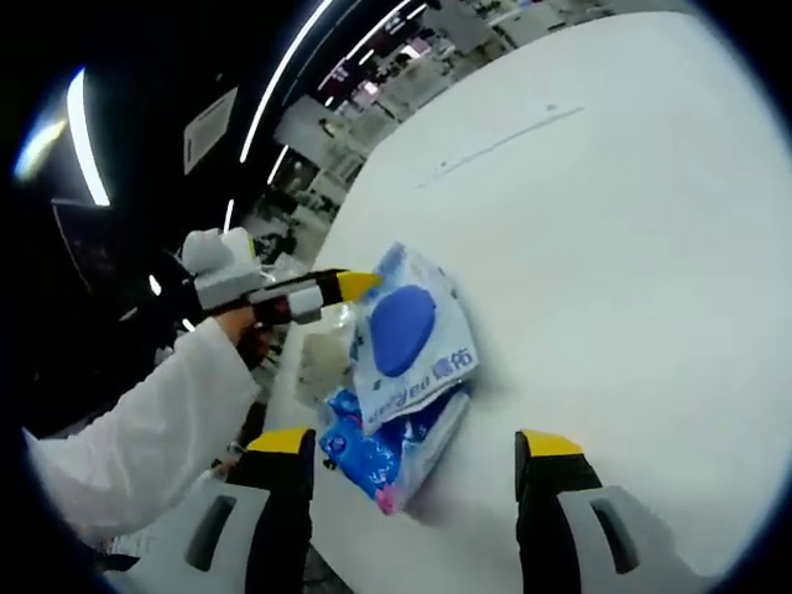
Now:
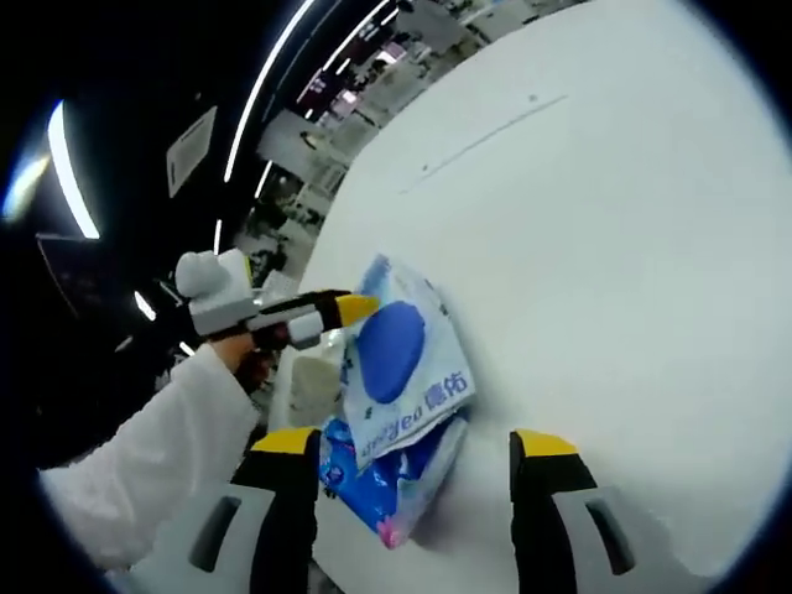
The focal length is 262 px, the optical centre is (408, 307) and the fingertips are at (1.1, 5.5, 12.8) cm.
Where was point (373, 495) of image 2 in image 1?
[374, 463]
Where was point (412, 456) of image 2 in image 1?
[416, 424]
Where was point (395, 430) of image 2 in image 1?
[403, 397]
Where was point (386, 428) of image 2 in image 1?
[394, 396]
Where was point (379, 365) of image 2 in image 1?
[389, 341]
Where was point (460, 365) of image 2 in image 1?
[467, 342]
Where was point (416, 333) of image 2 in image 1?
[427, 314]
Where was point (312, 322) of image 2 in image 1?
[312, 296]
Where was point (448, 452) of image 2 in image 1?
[449, 424]
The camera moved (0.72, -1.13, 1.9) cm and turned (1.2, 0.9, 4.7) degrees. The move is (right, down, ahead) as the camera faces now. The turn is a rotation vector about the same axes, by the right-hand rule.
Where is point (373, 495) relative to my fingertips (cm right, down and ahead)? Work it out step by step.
Match in image 1: (374, 463)
Lens distortion: too large to triangulate
Estimated depth ≈ 15.9 cm
Right of the camera ≈ -2.7 cm
Down from the camera ≈ 14.1 cm
Offset = (right, down, depth) - fingertips = (-2.7, 14.1, 15.9) - (1.1, 5.5, 12.8) = (-3.8, 8.6, 3.1) cm
Would the fingertips close on that exact spot? no
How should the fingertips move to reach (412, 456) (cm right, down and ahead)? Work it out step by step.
Match in image 1: (416, 424)
Lens distortion: too large to triangulate
Estimated depth ≈ 14.7 cm
Right of the camera ≈ 0.3 cm
Down from the camera ≈ 9.4 cm
Offset = (right, down, depth) - fingertips = (0.3, 9.4, 14.7) - (1.1, 5.5, 12.8) = (-0.8, 3.9, 1.9) cm
Would the fingertips close on that exact spot? no
